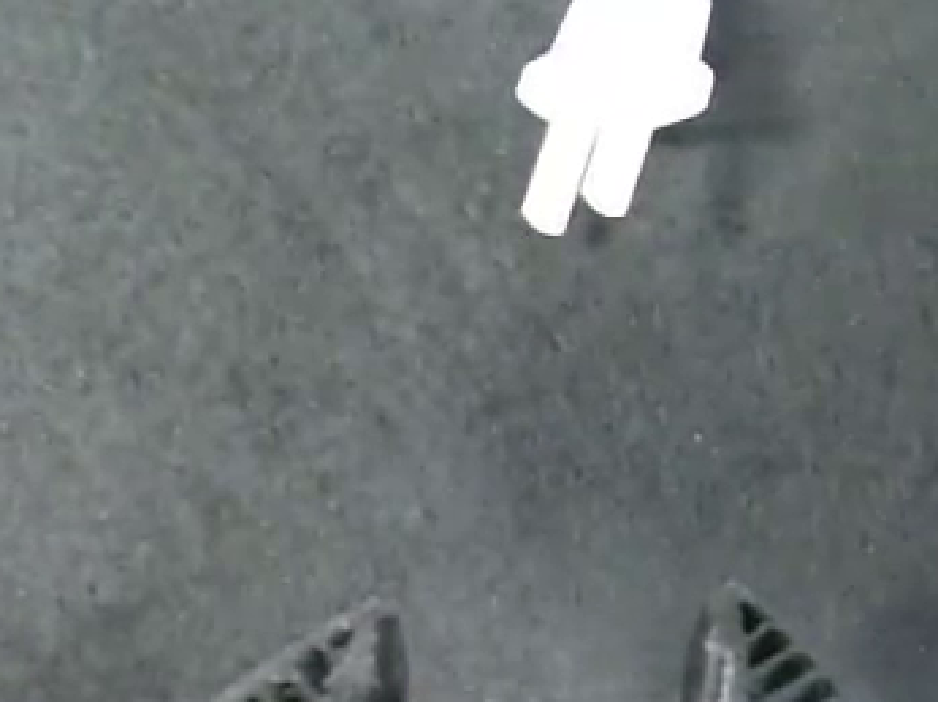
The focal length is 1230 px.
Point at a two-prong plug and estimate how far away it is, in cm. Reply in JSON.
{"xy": [622, 47], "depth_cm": 14.2}
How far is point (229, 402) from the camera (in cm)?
15.8
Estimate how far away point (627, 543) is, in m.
0.149
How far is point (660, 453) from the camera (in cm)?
14.9
